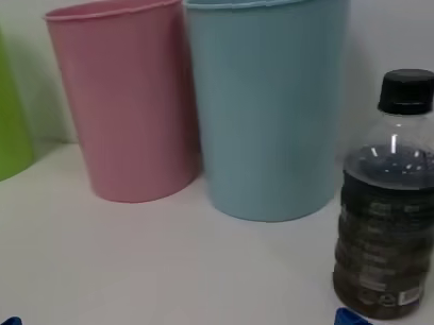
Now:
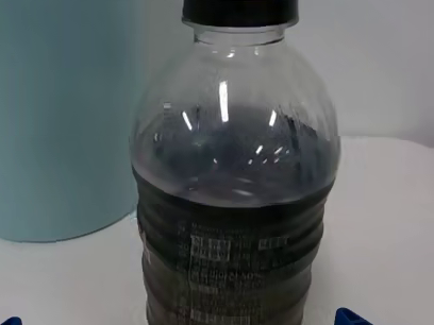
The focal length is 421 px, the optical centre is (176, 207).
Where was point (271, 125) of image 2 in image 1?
[415, 156]
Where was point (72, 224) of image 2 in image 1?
[280, 211]
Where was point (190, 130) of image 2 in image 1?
[376, 155]
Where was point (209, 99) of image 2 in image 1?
[386, 142]
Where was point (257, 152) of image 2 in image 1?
[408, 167]
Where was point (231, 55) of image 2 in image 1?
[399, 125]
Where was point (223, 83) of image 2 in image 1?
[394, 136]
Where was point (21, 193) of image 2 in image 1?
[254, 188]
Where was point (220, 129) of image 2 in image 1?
[390, 156]
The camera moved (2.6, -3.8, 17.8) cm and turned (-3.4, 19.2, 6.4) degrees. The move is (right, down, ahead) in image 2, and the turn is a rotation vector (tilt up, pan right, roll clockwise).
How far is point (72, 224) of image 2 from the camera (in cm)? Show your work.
Same point in image 1: (280, 211)
Lens distortion: small
Corrected for the turn = (280, 211) rotated by (3.4, -19.2, -6.4) degrees = (135, 182)
Shift in x = 135 - 72 = 63 px
Pixels from centre = 135 - 176 = -41 px
Depth = (focal length * move right - pixels from centre * move ahead) / shift = (421 * 2.6 - (-41) * 17.8) / 63 = (1094.6 - (-729.8)) / 63 = 1824.4 / 63 = 29.0 cm
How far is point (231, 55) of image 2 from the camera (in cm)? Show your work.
Same point in image 1: (399, 125)
Lens distortion: small
Corrected for the turn = (399, 125) rotated by (3.4, -19.2, -6.4) degrees = (232, 94)
Shift in y = 94 - 55 = 39 px
Pixels from centre = 94 - 207 = -113 px
Depth = (focal length * move down - pixels from centre * move ahead) / shift = (421 * (-3.8) - (-113) * 17.8) / 39 = (-1599.8 - (-2011.4)) / 39 = 411.6 / 39 = 10.6 cm
